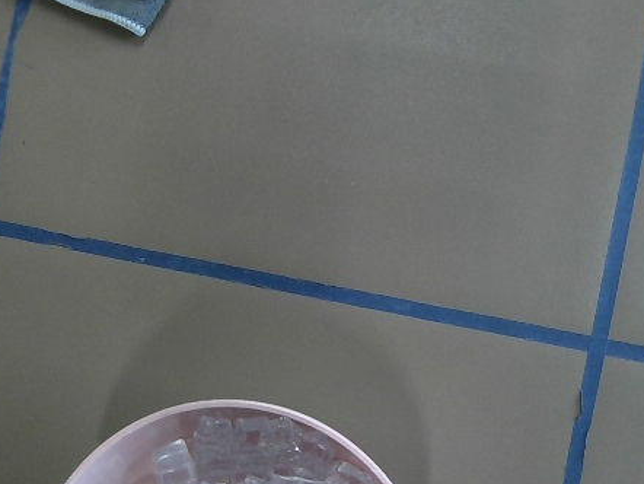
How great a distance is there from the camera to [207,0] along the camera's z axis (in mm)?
442

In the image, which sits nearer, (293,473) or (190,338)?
(293,473)

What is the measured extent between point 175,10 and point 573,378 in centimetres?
34.3

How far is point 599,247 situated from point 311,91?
20.5cm

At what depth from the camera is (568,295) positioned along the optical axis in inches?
16.25

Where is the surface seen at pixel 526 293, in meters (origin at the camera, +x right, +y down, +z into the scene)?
(0.127, 0.032, 0.415)

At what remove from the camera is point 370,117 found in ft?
1.408

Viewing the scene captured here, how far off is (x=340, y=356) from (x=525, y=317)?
4.61 inches

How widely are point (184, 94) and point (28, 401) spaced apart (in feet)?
0.730

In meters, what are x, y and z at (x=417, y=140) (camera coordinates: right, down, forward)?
(0.060, -0.064, 0.426)

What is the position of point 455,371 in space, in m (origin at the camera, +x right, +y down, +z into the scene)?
(0.083, 0.080, 0.415)

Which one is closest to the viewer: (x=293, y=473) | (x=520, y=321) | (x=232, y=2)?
(x=293, y=473)

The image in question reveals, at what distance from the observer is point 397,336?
41.9 centimetres

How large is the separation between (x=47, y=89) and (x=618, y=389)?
40.9 cm

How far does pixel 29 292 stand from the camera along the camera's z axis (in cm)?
43.8

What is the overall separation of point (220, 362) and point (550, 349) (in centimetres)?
20.5

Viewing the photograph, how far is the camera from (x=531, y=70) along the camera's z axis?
424mm

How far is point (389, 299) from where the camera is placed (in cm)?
42.1

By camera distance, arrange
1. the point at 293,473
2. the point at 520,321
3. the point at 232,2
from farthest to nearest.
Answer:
the point at 232,2 > the point at 520,321 > the point at 293,473

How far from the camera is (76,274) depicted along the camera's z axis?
17.20 inches

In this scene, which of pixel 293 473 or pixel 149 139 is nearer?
pixel 293 473

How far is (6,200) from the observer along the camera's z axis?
0.444 meters

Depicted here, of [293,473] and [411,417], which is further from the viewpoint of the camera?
[411,417]
